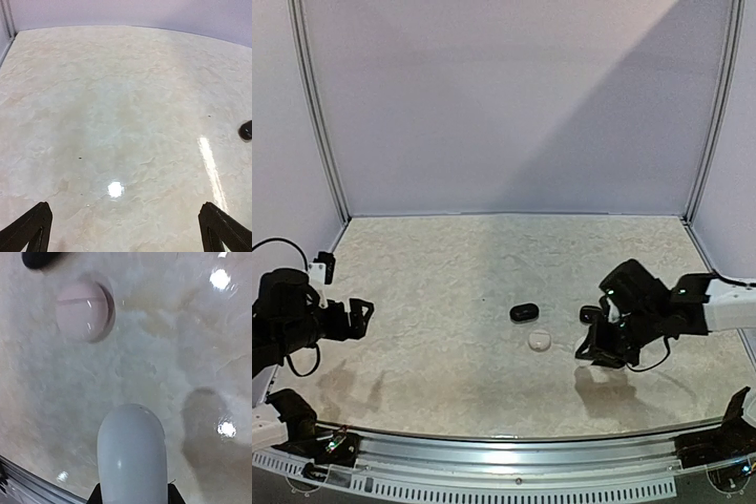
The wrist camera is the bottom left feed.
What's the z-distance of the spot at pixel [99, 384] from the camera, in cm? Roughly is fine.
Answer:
~19 cm.
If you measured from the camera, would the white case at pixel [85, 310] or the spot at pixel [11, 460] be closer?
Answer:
The white case at pixel [85, 310].
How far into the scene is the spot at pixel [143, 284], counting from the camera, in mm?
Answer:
~145 mm.
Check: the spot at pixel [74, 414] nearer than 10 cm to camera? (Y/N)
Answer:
N.
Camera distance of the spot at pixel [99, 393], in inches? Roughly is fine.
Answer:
~8 in.
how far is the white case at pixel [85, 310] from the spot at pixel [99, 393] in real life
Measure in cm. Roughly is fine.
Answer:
~7 cm.
